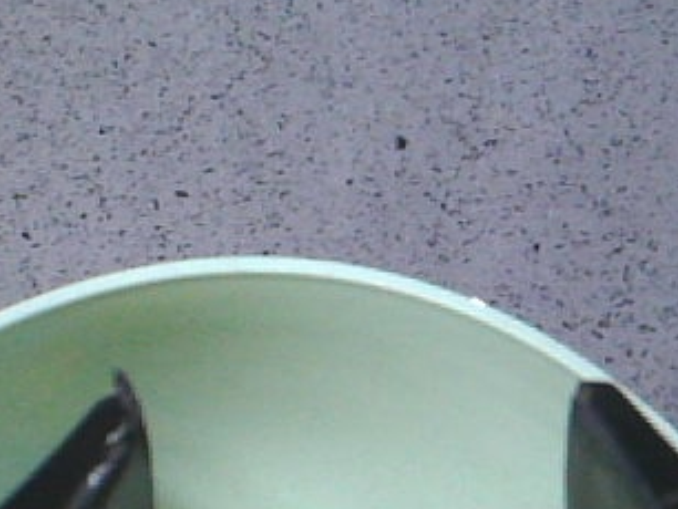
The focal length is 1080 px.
Q1. In this picture, how far from the camera is point (574, 63)?
1: 17.4 centimeters
2: 35.4 centimeters
3: 8.6 centimeters
A1. 2

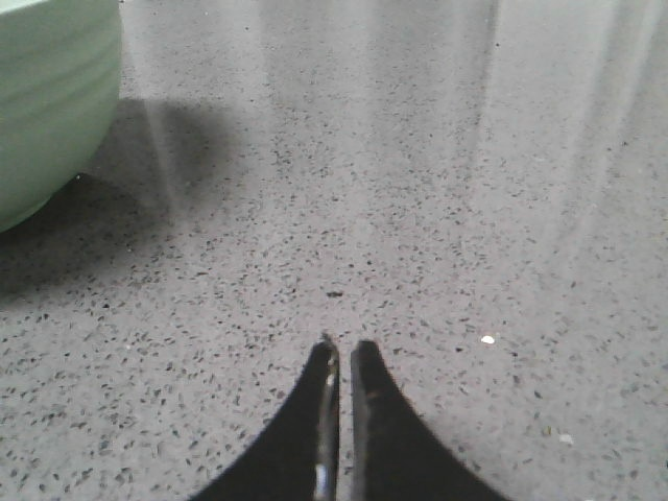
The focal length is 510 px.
Q2. In this picture, how far from the camera is point (174, 98)?
1: 13.2 centimeters
2: 21.5 centimeters
3: 34.9 centimeters
4: 8.2 centimeters
A2. 3

